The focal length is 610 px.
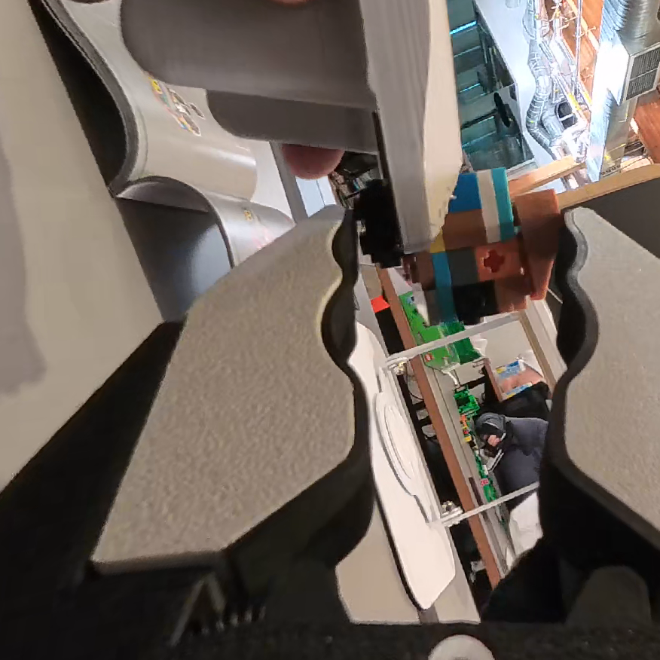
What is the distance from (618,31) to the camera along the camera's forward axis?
3.798 m

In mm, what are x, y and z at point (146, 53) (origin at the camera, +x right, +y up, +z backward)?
(-33, 52, -117)

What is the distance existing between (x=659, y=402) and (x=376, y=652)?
0.047 m

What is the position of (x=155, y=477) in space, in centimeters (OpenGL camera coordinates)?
(-1.8, -1.6, -7.8)

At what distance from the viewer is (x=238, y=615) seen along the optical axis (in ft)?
0.243

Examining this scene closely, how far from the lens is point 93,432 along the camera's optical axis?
84 mm

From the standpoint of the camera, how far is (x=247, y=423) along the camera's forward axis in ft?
0.270

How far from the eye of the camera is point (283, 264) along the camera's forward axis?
0.358ft

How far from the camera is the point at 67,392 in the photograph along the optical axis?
0.202m

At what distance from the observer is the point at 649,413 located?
0.074m

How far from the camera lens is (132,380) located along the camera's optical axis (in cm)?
9.1

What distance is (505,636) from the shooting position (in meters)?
0.055

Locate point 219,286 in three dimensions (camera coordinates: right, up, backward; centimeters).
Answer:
(-1.7, 0.8, -10.6)
